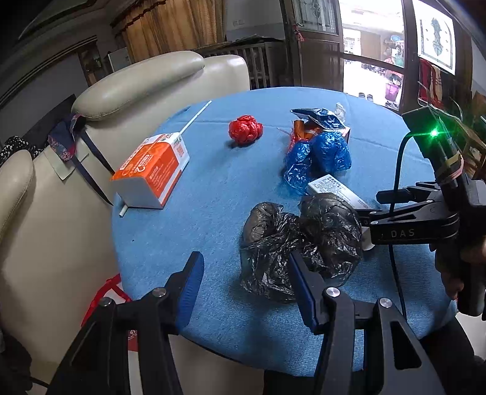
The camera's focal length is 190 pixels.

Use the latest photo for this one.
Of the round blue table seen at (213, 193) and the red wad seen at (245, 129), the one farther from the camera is the red wad.
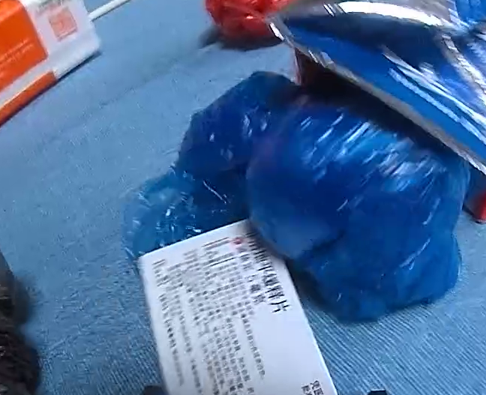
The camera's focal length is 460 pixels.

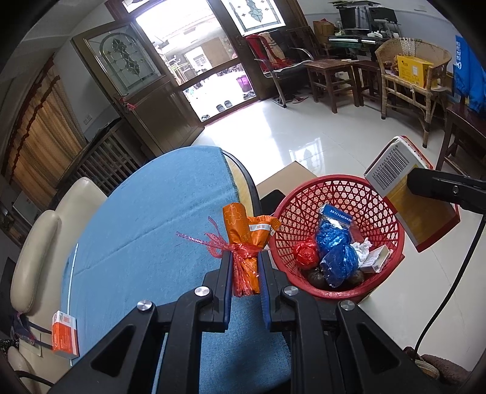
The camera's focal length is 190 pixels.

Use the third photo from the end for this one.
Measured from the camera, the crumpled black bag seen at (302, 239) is 6.7 inches away.
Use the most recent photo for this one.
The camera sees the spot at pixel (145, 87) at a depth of 60.6 inches.
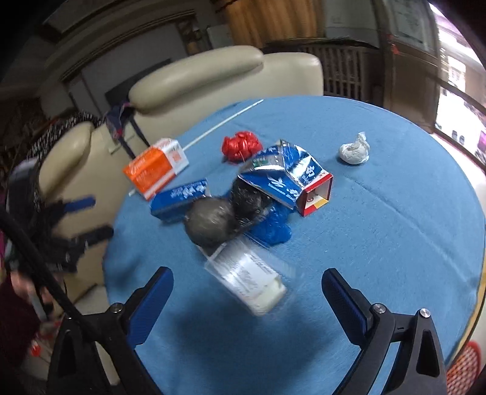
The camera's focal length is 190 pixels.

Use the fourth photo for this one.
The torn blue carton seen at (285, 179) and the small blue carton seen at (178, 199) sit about 5.9 inches from each other.
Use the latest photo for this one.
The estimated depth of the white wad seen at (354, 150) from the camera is 10.6 inches.
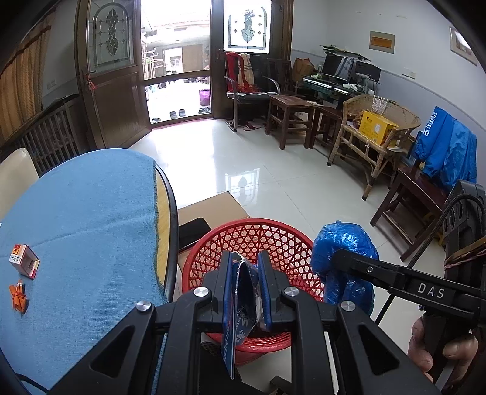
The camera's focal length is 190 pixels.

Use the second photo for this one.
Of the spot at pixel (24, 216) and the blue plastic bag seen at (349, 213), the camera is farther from the spot at pixel (24, 216).
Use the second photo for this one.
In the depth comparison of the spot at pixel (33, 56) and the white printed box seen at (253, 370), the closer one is the white printed box seen at (253, 370).
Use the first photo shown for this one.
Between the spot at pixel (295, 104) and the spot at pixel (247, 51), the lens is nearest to the spot at pixel (295, 104).
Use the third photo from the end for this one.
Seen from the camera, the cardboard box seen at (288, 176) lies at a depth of 22.4 inches.
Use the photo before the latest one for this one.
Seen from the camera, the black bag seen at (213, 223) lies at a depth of 6.2 inches.
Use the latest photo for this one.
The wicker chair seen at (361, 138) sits 47.8 inches from the camera.
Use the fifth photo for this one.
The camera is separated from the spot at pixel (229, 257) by 4.1 inches.
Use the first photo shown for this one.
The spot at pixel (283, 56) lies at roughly 63.7 inches from the camera.
